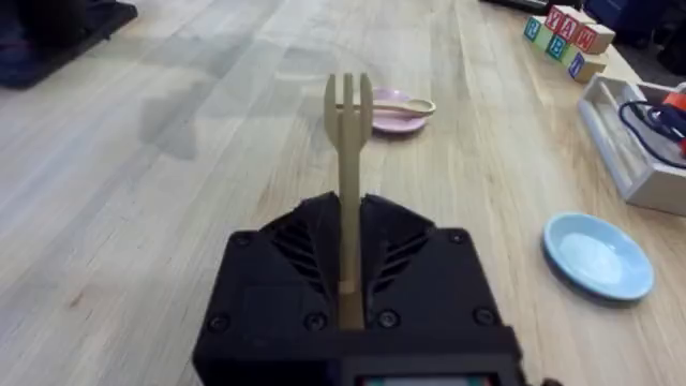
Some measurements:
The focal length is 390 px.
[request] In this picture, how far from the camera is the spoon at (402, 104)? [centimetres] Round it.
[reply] 40 cm
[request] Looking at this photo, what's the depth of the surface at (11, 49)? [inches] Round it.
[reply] 15 in
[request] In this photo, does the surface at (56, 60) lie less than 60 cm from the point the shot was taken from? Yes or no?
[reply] yes
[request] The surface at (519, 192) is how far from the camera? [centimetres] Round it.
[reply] 35 cm
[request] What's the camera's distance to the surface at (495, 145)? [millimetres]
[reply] 398 mm
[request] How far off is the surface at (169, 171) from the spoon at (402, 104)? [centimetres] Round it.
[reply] 22 cm
